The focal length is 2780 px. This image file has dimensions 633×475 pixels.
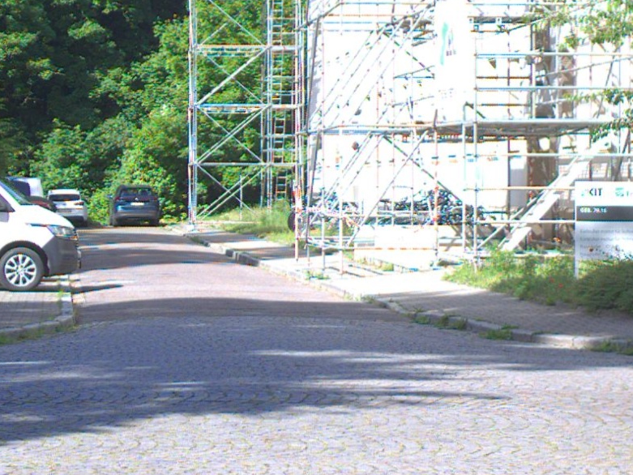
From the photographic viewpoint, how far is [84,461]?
15.3m

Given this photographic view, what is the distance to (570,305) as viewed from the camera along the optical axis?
3421 centimetres

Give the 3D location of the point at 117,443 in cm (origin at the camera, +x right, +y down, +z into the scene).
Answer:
(-117, 121, 1636)

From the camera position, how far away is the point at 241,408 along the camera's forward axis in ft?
61.3

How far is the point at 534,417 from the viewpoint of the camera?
1829 centimetres

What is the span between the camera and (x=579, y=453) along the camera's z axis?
640 inches

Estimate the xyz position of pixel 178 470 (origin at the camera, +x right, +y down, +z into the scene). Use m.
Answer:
(-0.74, 1.25, 14.96)

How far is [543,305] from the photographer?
35366 millimetres

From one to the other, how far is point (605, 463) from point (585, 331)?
48.5 ft

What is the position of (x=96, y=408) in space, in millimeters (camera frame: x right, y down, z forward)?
(-1478, 1137, 18574)

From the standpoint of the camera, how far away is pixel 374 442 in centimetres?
1658

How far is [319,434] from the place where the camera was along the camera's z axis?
17.1 metres

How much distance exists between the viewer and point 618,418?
18.5m
